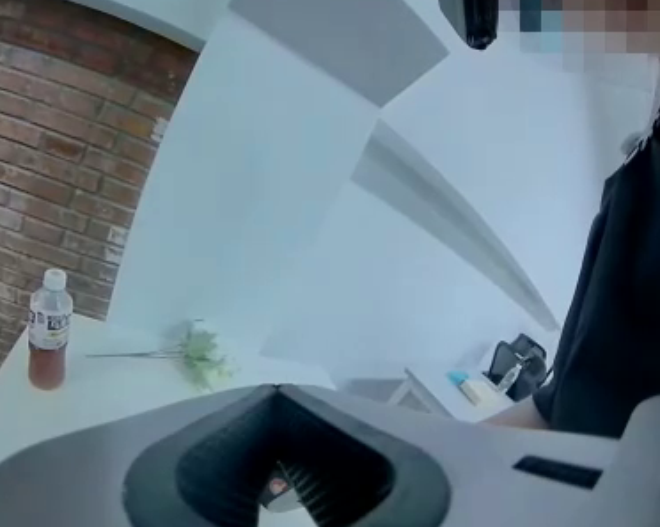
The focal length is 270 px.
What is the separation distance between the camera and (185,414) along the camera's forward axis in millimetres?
70

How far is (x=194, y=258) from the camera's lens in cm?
51.1

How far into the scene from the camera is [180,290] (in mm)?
513

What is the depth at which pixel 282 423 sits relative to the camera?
92 millimetres

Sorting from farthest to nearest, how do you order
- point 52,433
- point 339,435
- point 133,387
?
point 133,387
point 52,433
point 339,435

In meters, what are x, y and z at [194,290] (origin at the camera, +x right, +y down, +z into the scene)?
(-0.295, 0.061, 0.534)

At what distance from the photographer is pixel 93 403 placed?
288 millimetres

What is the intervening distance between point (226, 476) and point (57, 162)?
683 millimetres

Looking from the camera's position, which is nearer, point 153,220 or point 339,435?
point 339,435

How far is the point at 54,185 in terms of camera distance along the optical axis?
37.9 centimetres

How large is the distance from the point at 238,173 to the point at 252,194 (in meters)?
0.06

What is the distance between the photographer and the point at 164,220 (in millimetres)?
448

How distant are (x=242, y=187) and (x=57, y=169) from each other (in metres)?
0.42

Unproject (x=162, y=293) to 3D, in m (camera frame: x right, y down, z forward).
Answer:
(-0.351, 0.067, 0.492)

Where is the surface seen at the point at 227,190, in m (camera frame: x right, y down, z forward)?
(-0.205, -0.151, 0.507)

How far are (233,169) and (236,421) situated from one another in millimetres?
517

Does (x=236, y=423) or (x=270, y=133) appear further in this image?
(x=270, y=133)

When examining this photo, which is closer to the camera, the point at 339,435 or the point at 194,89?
the point at 339,435

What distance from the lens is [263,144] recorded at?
518 millimetres

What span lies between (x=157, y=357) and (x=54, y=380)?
219 millimetres

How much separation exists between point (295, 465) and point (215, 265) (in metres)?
0.52

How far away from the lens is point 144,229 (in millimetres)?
429

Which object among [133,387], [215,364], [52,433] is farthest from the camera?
[215,364]
